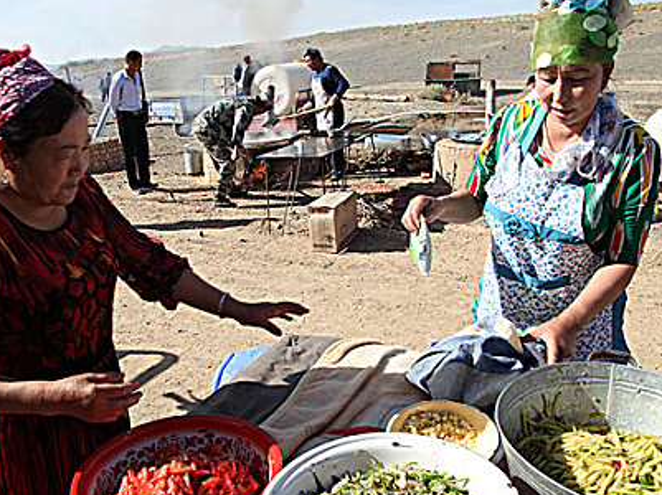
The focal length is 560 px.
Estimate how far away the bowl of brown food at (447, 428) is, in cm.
168.5
